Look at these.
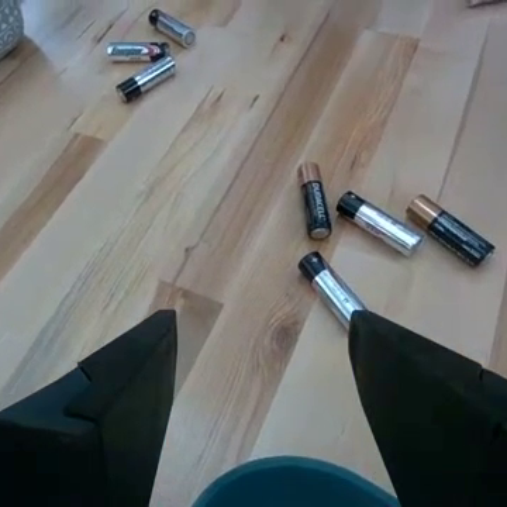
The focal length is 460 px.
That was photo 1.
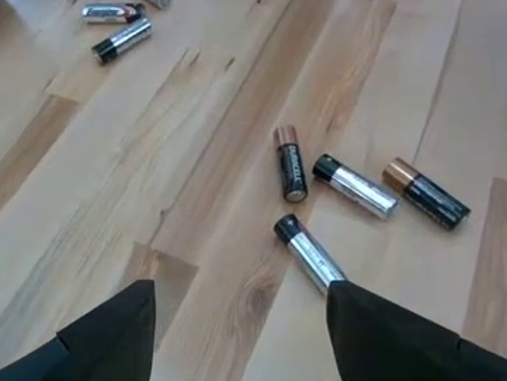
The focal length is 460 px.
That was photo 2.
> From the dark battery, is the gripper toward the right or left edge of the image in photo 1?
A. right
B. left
B.
